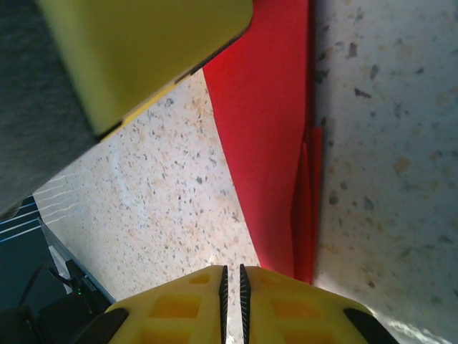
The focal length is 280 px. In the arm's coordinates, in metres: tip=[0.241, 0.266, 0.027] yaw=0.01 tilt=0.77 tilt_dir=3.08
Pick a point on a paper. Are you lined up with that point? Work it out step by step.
Paper: at (268, 129)
Spot straight below the gripper: (263, 256)
Offset right in the picture ≈ 0.003 m
Offset up in the picture ≈ 0.049 m
Picture right, in the arm's axes = (cos(yaw), sin(yaw)) = (cos(0.01), sin(0.01)) = (1.000, 0.010)
Picture up, in the arm's axes = (-sin(yaw), cos(yaw)) = (-0.010, 1.000)
Move = offset right × picture right + offset up × picture up = 0.003 × (1.000, 0.010) + 0.049 × (-0.010, 1.000) = (0.003, 0.049) m
Target = tip + move = (0.241, 0.266) + (0.003, 0.049) = (0.244, 0.315) m
Length of the move = √(0.003² + 0.049²) = 0.049 m
Lined up (within 0.02 m)? 0.049 ≥ 0.02, so no
